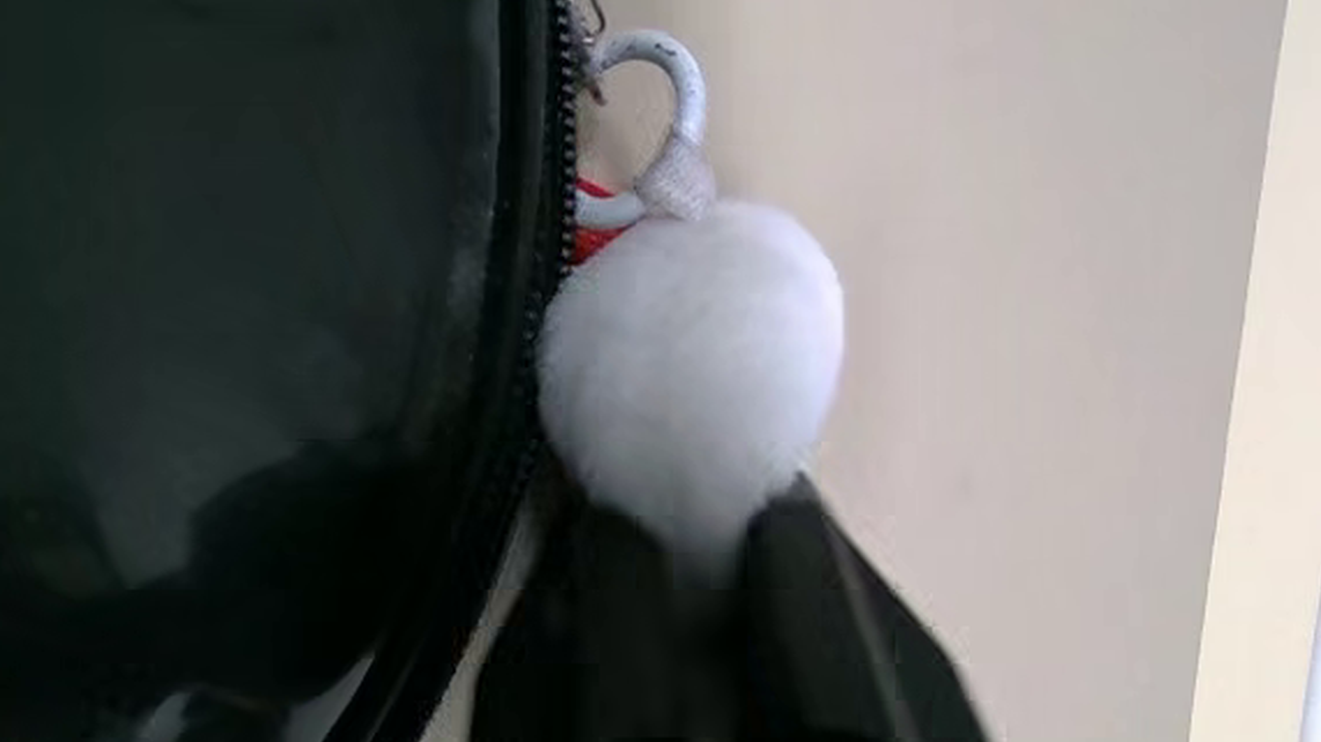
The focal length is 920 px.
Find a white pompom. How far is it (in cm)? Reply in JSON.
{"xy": [695, 340], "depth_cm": 7.3}
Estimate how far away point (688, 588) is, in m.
0.071
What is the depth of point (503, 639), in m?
0.066
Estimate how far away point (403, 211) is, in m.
0.083
